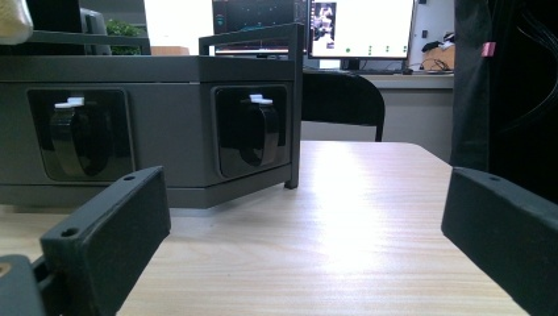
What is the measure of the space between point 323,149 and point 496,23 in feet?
3.639

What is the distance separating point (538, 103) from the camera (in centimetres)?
108.8

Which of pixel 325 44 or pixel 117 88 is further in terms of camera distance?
pixel 325 44

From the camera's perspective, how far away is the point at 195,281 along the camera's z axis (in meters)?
0.175

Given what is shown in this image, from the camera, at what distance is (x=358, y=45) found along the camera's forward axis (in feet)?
5.703

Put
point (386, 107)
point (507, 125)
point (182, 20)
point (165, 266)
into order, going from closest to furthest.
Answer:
point (165, 266)
point (507, 125)
point (386, 107)
point (182, 20)

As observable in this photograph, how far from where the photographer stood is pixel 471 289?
17.0cm

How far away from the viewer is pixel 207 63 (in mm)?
207

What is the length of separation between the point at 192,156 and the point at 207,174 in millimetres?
18

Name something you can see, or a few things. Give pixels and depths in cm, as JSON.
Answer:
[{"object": "tray", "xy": [158, 124], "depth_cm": 21.4}]

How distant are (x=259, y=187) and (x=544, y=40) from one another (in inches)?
53.65

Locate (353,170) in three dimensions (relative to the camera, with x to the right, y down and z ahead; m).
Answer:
(0.105, 0.016, 0.395)

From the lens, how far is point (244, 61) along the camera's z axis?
0.230 metres

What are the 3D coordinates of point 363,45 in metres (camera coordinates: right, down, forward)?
(0.525, -0.691, 1.733)

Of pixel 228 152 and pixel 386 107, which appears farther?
pixel 386 107

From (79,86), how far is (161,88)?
2.46 inches

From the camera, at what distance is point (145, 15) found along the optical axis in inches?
158.81

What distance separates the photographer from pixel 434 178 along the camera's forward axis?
369 mm
